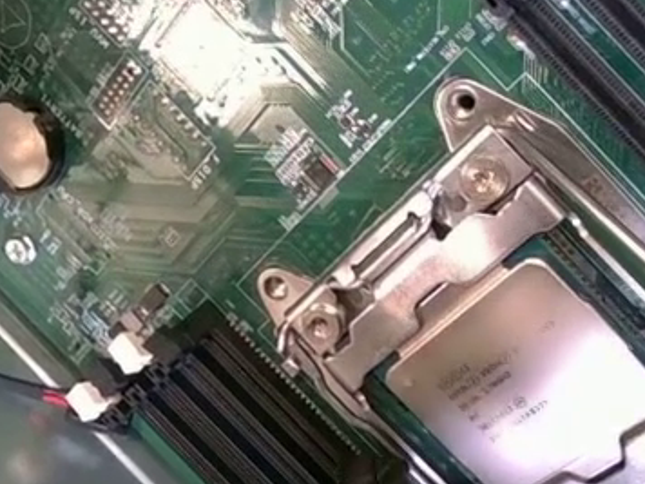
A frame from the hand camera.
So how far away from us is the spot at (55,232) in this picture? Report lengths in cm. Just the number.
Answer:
17.8
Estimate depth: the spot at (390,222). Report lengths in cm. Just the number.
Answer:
14.3
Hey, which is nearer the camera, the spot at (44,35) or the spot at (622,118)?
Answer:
spot at (622,118)
